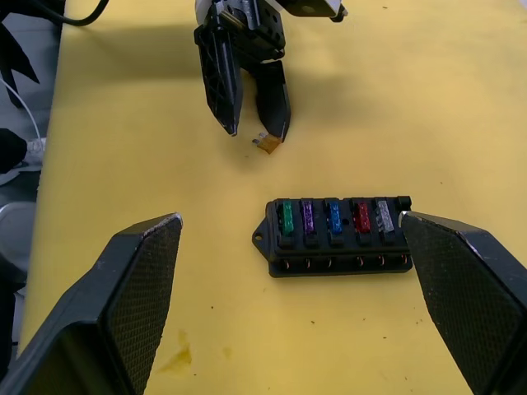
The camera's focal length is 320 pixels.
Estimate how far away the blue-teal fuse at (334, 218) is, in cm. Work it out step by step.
Real size ≈ 2.1 cm
Edge pixels: (332, 202), (337, 234)
Size in the image = sqrt((337 - 332)^2 + (234 - 202)^2) = 32 px
Distance = focal length * real size / size in the image = 320 * 2.1 / 32 = 21.0 cm
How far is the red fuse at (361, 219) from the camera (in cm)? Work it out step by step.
Real size ≈ 1.9 cm
Edge pixels: (359, 203), (364, 233)
Size in the image = sqrt((364 - 359)^2 + (233 - 203)^2) = 30 px
Distance = focal length * real size / size in the image = 320 * 1.9 / 30 = 20.3 cm
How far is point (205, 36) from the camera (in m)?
0.220
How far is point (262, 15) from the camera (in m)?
0.225
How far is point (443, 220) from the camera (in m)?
0.086
